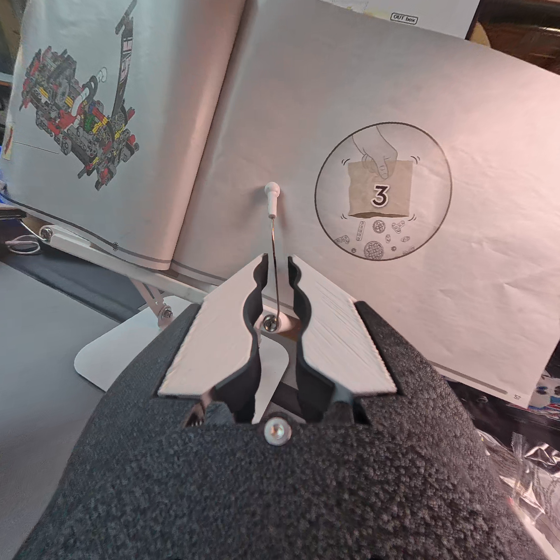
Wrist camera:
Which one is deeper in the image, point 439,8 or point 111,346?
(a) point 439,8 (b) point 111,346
(b) point 111,346
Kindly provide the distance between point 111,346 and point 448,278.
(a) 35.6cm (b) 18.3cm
(a) 35.6cm
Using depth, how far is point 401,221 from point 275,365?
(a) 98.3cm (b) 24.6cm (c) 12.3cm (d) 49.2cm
(b) 24.6cm
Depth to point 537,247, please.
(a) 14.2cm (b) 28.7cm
(a) 14.2cm
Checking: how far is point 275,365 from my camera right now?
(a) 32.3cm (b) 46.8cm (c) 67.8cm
(a) 32.3cm
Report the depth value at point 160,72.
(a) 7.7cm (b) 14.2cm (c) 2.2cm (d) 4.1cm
(b) 14.2cm
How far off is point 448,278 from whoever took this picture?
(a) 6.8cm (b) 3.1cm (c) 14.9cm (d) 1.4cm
(c) 14.9cm
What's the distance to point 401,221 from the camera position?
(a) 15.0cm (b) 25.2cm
(a) 15.0cm
